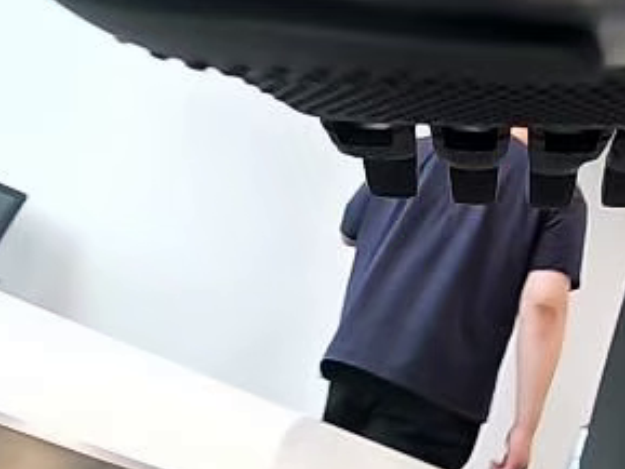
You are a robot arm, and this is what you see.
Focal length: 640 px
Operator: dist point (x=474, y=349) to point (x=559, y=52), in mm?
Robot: Approximately 1286 mm.
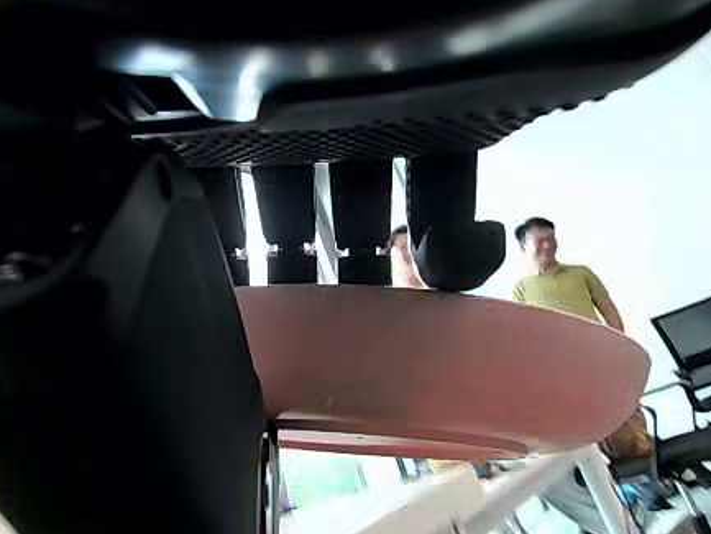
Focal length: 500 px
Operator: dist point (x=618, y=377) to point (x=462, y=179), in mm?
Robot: Approximately 57 mm.
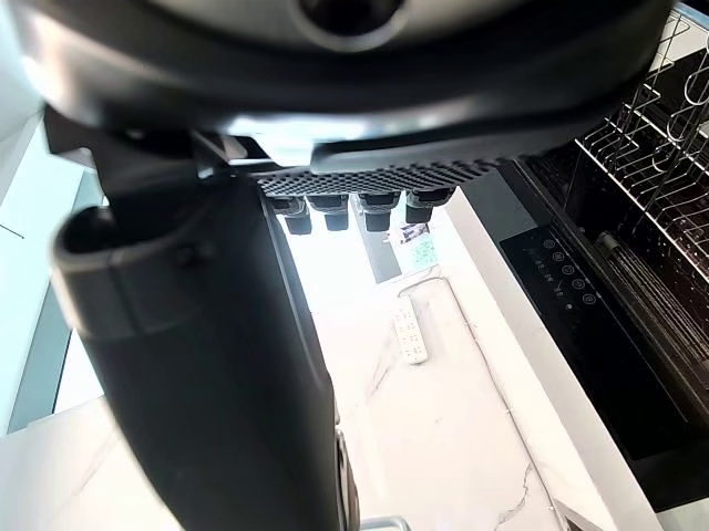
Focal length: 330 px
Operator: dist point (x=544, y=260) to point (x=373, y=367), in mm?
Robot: Approximately 666 mm.
